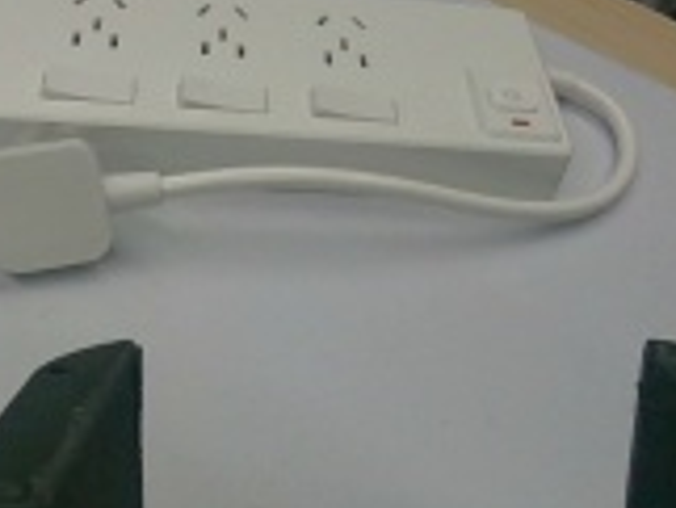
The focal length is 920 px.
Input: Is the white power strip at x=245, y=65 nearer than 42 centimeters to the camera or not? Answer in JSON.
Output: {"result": true}
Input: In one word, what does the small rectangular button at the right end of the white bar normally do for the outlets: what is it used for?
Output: Switching
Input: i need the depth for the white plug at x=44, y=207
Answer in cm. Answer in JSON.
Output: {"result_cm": 26.5}
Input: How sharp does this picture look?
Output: Soft and slightly blurry
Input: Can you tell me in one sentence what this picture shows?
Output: A white power strip with its cord curving around to a white plug lies on a pale surface, with two dark gripper fingers at the bottom edges.
